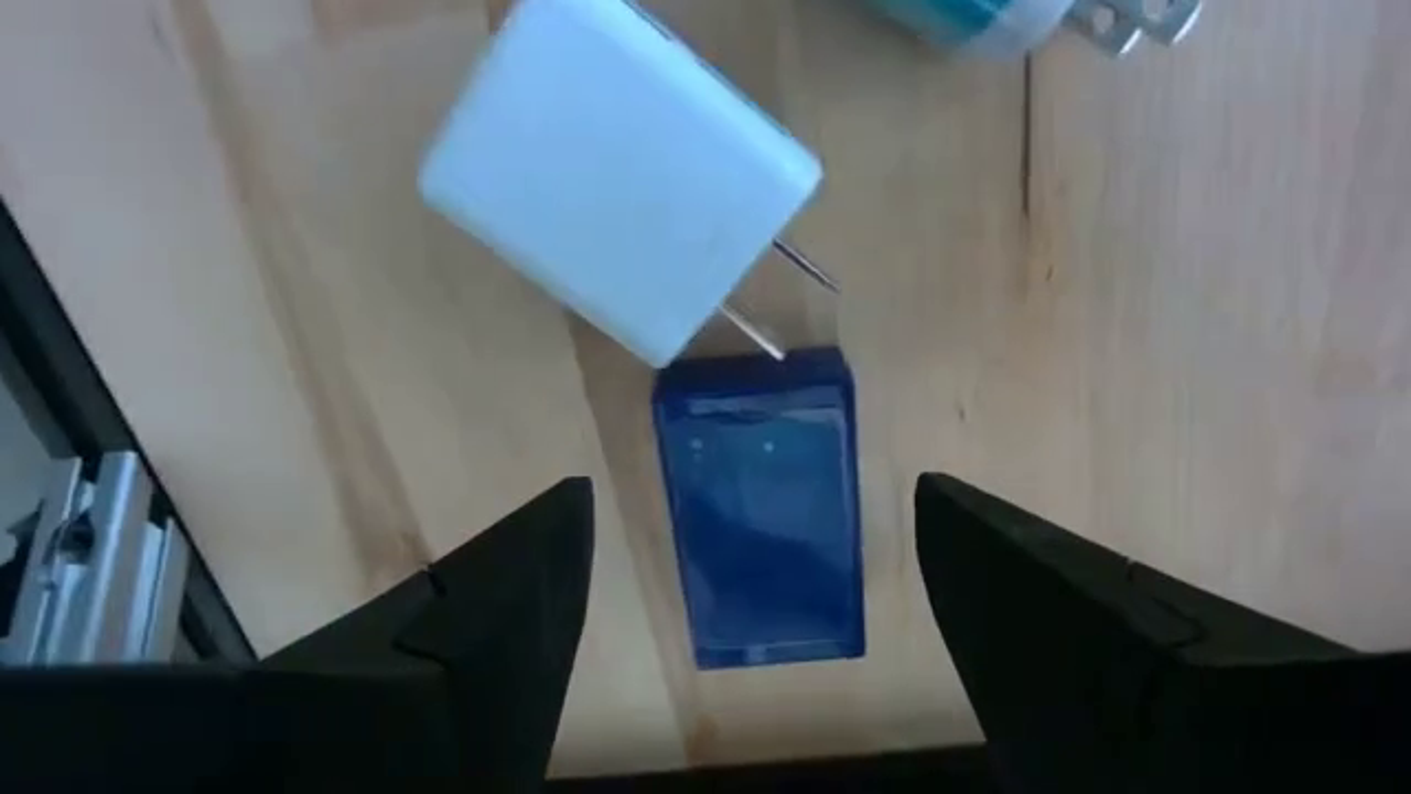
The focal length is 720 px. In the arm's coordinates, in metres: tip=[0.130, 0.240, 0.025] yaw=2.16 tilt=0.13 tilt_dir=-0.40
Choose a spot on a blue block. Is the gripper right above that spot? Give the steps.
Blue block: at (759, 532)
Spot straight below the gripper: (773, 448)
Offset right in the picture ≈ -0.001 m
Offset up in the picture ≈ -0.018 m
Picture right, in the arm's axes = (cos(yaw), sin(yaw)) = (cos(2.16), sin(2.16)) = (-0.556, 0.831)
Picture up, in the arm's axes = (-sin(yaw), cos(yaw)) = (-0.831, -0.556)
Move = offset right · picture right + offset up · picture up = -0.001 · (-0.556, 0.831) + (-0.018) · (-0.831, -0.556) = (0.016, 0.009) m
Target = tip + move = (0.130, 0.240) + (0.016, 0.009) = (0.146, 0.249) m
Length of the move = √(0.016² + 0.009²) = 0.018 m
Lined up (within 0.02 m)? 0.018 < 0.02, so yes
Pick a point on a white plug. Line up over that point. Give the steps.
White plug: at (618, 179)
Spot straight below the gripper: (773, 448)
Offset right in the picture ≈ -0.022 m
Offset up in the picture ≈ 0.047 m
Picture right, in the arm's axes = (cos(yaw), sin(yaw)) = (cos(2.16), sin(2.16)) = (-0.556, 0.831)
Picture up, in the arm's axes = (-sin(yaw), cos(yaw)) = (-0.831, -0.556)
Move = offset right · picture right + offset up · picture up = -0.022 · (-0.556, 0.831) + 0.047 · (-0.831, -0.556) = (-0.027, -0.044) m
Target = tip + move = (0.130, 0.240) + (-0.027, -0.044) = (0.103, 0.196) m
Length of the move = √((-0.027)² + (-0.044)²) = 0.052 m
Lined up before the move (within 0.02 m)? 0.052 ≥ 0.02, so no
